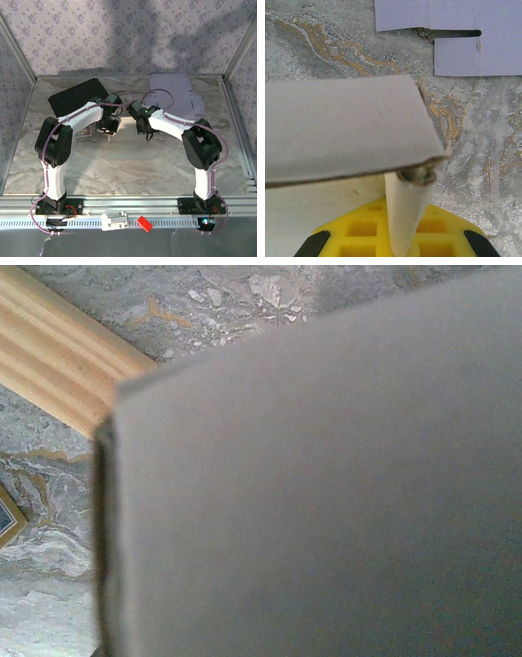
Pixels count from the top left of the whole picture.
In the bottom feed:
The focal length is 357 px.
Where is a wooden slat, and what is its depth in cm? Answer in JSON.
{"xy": [44, 358], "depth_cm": 10.0}
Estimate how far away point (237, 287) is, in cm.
10.7
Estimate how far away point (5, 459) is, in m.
0.126
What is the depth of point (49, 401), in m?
0.104
